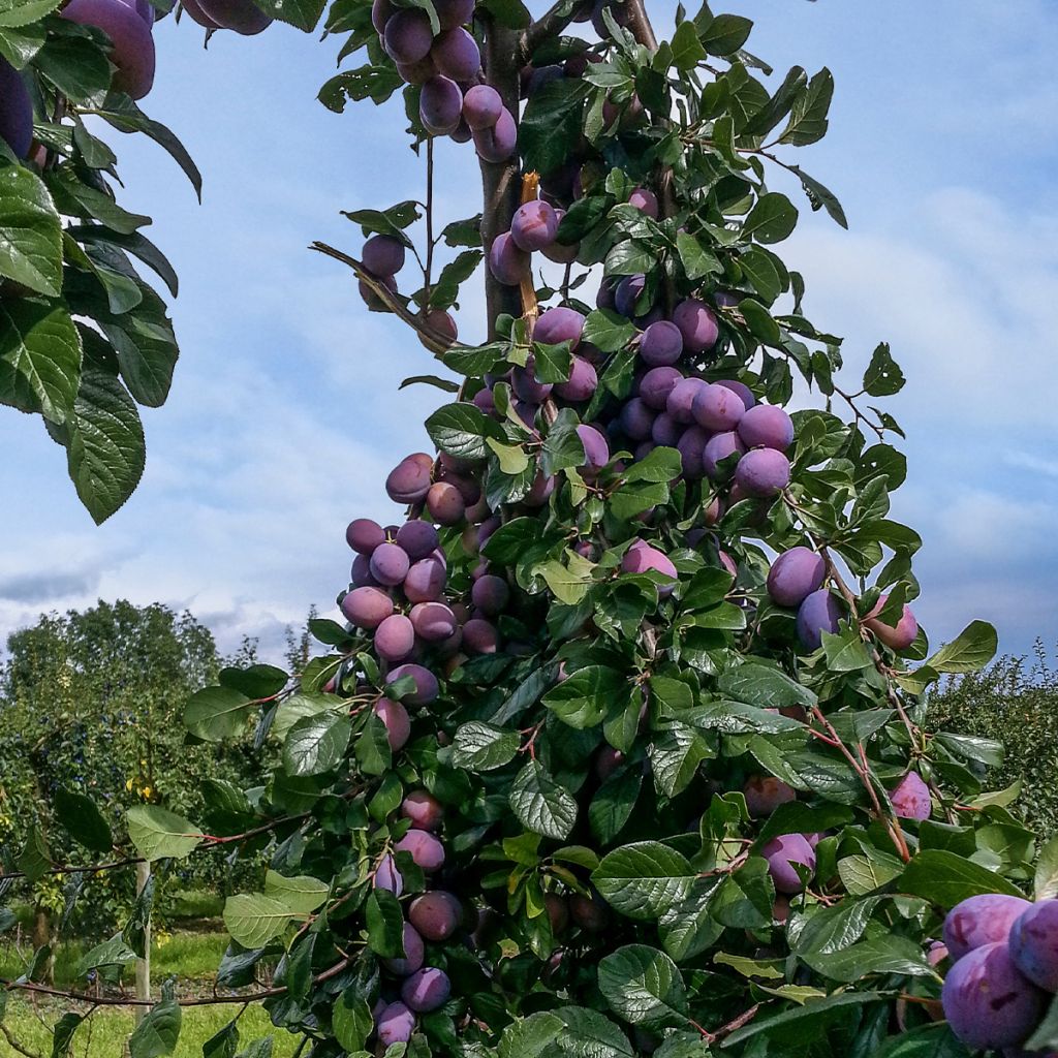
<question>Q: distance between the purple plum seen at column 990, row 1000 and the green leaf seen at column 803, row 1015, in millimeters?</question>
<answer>approx. 104 millimeters</answer>
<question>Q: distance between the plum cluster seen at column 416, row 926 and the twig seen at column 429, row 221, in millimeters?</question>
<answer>approx. 629 millimeters</answer>
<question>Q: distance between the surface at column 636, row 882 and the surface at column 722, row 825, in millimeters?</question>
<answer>approx. 64 millimeters</answer>
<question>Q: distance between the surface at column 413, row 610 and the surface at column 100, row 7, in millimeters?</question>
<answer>approx. 505 millimeters</answer>
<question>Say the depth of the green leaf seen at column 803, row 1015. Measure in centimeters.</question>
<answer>approx. 82.0 centimeters</answer>
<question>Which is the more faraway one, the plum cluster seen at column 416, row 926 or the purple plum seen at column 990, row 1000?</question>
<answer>the plum cluster</answer>
